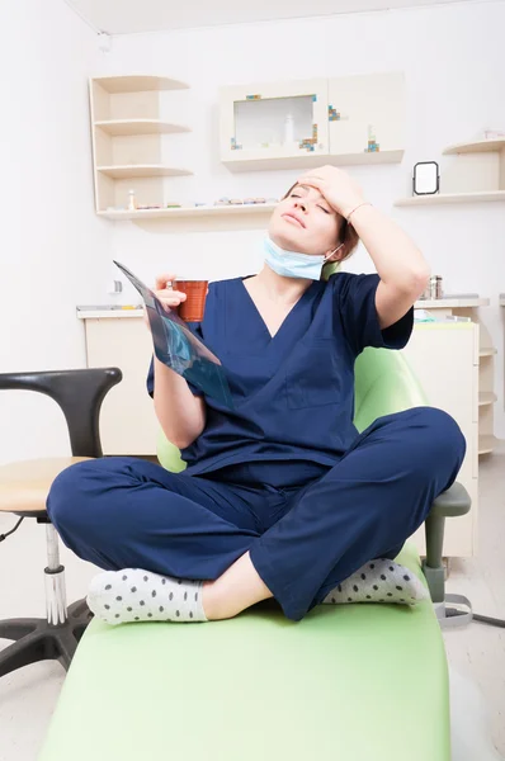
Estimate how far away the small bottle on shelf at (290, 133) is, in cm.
351.2
